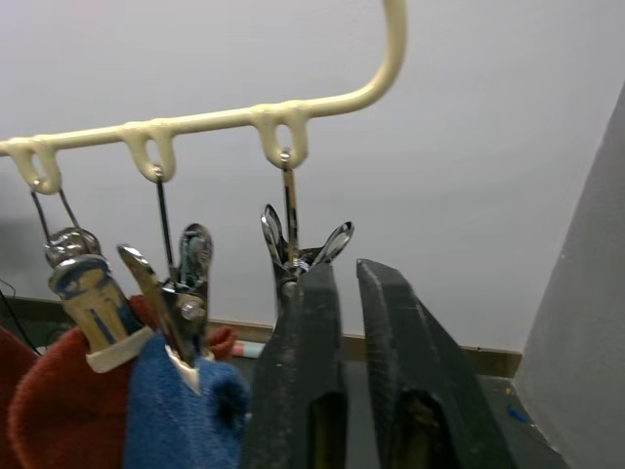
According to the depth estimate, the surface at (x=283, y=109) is 15 cm from the camera.
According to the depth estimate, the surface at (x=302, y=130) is 16 cm from the camera.
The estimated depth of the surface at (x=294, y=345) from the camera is 7 cm.
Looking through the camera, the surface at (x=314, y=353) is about 7 cm away.
